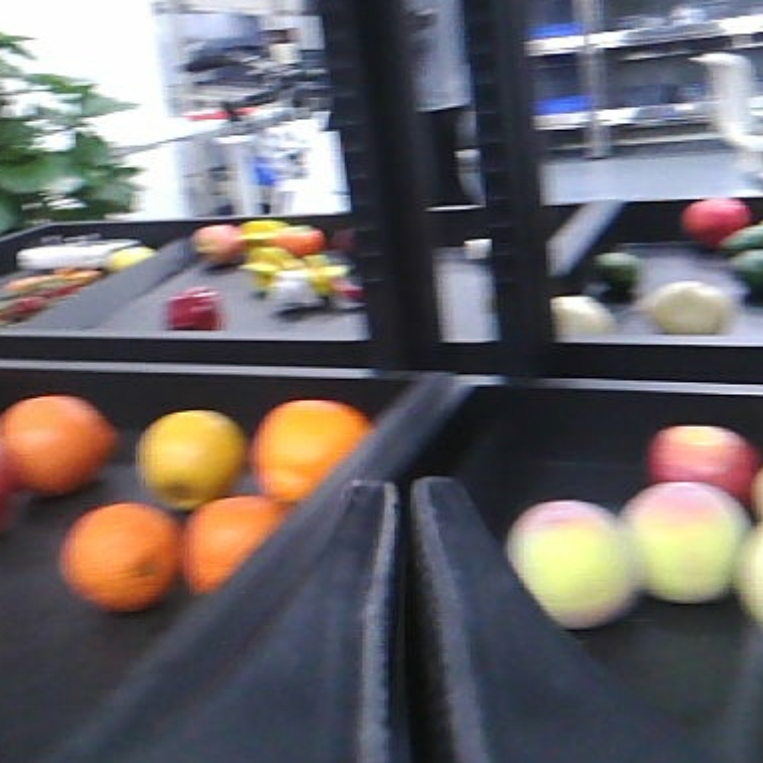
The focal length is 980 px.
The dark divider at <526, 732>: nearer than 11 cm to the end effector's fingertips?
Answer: Yes.
